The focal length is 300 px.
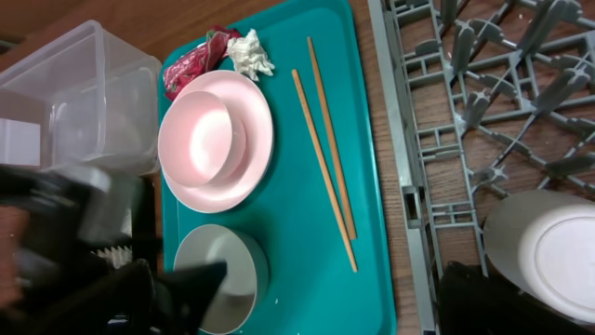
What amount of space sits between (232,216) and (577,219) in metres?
0.330

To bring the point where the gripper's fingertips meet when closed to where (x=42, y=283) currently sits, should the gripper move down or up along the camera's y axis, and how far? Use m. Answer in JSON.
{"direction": "down", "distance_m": 0.031}

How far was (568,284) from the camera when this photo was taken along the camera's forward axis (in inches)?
5.66

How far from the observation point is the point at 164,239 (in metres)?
0.420

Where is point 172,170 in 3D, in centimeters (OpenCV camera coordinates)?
(-15.9, 0.6, 39.1)

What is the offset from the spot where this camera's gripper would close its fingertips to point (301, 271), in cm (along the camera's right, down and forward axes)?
(0.8, 8.4, 24.6)

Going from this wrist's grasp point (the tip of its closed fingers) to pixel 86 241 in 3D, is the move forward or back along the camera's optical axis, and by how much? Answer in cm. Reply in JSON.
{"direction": "forward", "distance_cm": 7.0}

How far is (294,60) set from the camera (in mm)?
371

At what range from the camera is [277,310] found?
1.148 ft

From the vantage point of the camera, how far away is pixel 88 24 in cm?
38.6

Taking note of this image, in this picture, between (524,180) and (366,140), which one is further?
(366,140)

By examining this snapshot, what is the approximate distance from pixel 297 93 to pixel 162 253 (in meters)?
0.302

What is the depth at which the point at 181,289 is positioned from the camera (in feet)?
0.606

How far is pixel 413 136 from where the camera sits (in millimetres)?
270

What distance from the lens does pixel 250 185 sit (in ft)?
1.193

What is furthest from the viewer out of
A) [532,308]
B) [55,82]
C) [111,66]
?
[55,82]

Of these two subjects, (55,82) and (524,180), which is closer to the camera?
(524,180)

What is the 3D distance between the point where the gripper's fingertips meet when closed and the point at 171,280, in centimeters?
12.1

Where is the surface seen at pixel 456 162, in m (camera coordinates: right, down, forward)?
(0.154, -0.004, 0.285)

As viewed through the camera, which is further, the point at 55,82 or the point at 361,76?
the point at 55,82

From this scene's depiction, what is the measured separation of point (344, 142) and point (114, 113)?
294 millimetres

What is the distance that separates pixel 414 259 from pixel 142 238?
1.237ft

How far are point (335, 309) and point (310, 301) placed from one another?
2.9 centimetres

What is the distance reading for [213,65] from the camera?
418mm

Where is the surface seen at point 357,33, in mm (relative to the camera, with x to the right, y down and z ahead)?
(71, -150, 339)

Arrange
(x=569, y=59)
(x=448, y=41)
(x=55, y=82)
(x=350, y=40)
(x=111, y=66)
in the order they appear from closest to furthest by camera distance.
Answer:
1. (x=569, y=59)
2. (x=448, y=41)
3. (x=350, y=40)
4. (x=111, y=66)
5. (x=55, y=82)

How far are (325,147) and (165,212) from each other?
0.250 m
